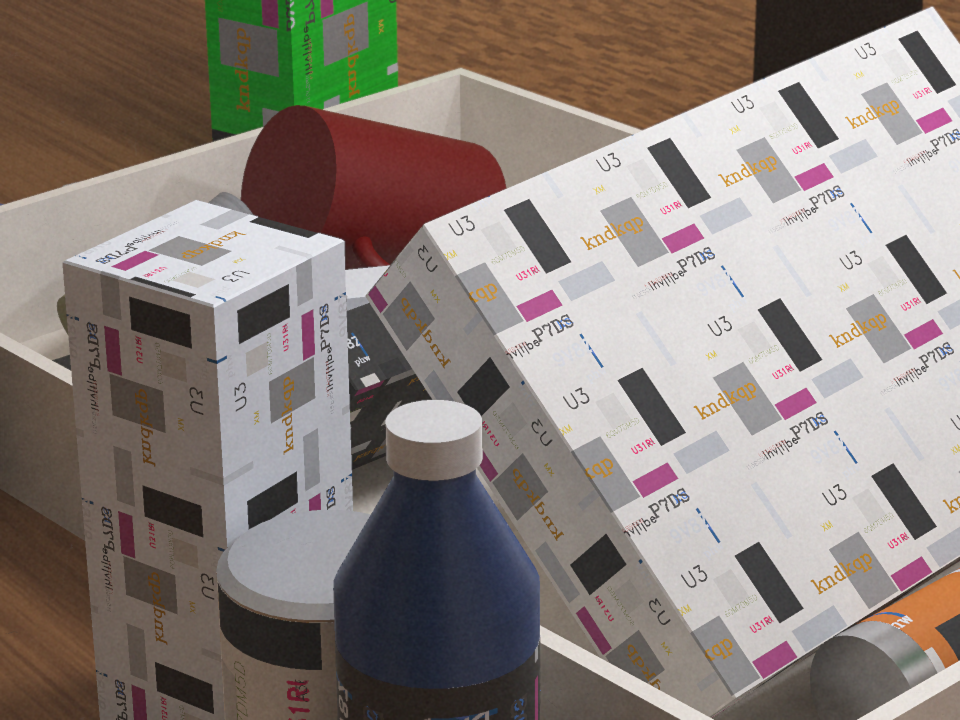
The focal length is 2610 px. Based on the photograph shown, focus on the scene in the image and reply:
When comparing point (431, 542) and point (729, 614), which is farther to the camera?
point (729, 614)

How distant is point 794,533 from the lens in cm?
97.7

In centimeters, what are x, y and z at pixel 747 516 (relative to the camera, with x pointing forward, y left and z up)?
(97.1, -10.0, -5.8)

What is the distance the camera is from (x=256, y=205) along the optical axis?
4.309ft

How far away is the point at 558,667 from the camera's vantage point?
90.7 centimetres

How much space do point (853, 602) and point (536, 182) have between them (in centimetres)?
20.0

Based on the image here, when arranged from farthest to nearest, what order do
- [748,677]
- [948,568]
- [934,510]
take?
[948,568] > [934,510] > [748,677]

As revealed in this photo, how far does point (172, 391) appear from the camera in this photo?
902mm

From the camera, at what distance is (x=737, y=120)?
1064 millimetres

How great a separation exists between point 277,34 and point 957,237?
507 millimetres

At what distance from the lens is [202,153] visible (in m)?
1.359

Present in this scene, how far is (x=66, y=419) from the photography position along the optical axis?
43.91 inches

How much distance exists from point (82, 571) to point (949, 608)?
0.372 metres

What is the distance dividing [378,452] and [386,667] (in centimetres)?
37.9

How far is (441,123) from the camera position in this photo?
4.828 feet

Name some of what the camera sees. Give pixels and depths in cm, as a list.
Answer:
- box (197, 430): 90.1 cm
- bottle (436, 587): 80.5 cm

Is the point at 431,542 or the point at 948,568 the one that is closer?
the point at 431,542

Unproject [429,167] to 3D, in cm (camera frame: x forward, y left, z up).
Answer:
(130.6, 2.5, 9.6)
